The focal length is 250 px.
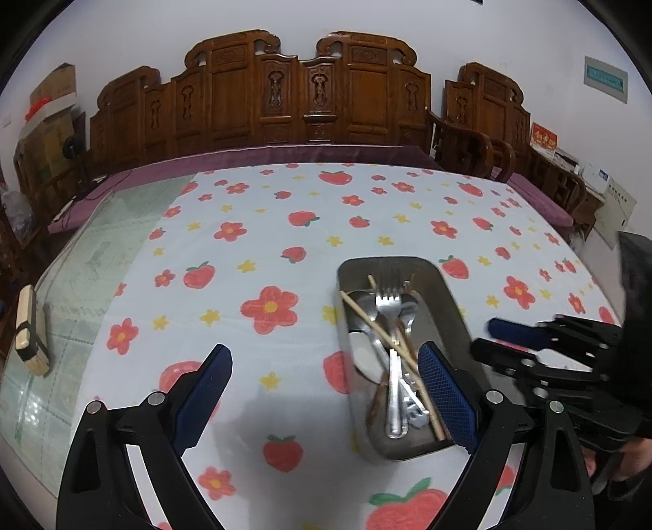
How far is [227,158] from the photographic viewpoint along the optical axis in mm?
989

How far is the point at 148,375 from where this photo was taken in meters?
0.217

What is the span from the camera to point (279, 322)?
0.922 feet

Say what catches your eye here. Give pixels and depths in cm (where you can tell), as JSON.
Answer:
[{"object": "steel tray", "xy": [448, 302], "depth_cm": 25.2}, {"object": "fork", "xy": [389, 303], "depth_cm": 26.0}, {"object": "wooden brush-like block", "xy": [28, 330]}]

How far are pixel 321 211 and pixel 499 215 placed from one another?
17.46 inches

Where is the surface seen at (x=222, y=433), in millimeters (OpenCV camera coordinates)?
(-97, 147, 188)

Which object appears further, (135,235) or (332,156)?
(332,156)

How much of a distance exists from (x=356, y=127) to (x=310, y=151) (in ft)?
1.024

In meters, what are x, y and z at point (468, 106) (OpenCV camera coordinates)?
(0.828, -0.989, 1.024)

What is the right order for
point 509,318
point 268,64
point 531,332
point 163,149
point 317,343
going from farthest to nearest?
point 163,149 > point 268,64 > point 509,318 > point 317,343 > point 531,332

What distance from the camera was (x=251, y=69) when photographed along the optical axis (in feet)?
2.944

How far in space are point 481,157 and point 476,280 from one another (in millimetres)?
664

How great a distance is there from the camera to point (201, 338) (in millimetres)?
259

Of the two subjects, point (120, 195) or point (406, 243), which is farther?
point (120, 195)

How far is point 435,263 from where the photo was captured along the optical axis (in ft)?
1.188

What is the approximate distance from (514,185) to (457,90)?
0.634 m

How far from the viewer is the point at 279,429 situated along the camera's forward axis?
197 mm

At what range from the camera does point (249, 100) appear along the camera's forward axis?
0.992m
